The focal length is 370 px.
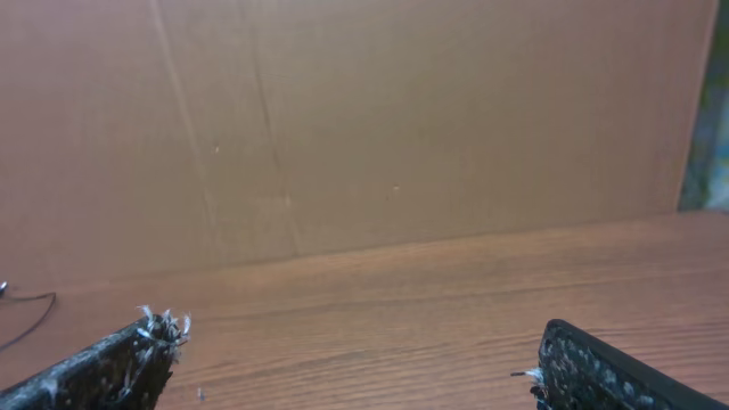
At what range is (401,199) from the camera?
65.0 cm

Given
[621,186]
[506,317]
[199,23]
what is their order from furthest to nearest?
1. [621,186]
2. [199,23]
3. [506,317]

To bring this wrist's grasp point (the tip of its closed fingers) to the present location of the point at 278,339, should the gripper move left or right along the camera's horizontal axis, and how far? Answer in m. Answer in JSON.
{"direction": "left", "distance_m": 0.108}

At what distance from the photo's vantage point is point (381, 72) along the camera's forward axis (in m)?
0.578

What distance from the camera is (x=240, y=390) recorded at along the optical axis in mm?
410

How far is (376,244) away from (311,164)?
0.187 metres

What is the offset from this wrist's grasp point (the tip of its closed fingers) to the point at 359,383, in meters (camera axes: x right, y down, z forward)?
(-0.002, 0.158, 0.300)

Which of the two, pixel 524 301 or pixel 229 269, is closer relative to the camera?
pixel 524 301

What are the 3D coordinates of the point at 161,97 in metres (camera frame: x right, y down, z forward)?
(-0.330, -0.175, 0.605)

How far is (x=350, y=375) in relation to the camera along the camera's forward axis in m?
0.407

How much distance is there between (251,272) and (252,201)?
0.424 ft

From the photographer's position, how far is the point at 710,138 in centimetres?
59.2

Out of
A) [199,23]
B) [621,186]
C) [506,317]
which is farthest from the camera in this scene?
[621,186]

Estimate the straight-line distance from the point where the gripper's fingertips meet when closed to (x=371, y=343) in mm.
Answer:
381

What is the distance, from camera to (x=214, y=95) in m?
0.600

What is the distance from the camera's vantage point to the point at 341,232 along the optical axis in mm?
676

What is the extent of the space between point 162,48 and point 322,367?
0.533m

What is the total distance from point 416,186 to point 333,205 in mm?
150

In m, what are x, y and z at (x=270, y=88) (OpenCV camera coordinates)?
(-0.146, -0.186, 0.593)

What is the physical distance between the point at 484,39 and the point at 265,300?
1.709 ft

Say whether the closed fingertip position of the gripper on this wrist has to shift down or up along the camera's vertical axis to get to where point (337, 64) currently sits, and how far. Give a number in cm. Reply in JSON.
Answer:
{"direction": "up", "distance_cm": 25.3}

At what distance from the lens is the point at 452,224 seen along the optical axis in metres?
0.662

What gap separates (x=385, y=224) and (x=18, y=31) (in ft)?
2.182

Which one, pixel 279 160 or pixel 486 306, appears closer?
pixel 486 306

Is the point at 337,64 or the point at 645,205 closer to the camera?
the point at 337,64

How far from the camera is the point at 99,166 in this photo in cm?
64.9

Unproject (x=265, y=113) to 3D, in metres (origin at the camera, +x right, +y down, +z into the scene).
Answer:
(-0.157, -0.148, 0.607)
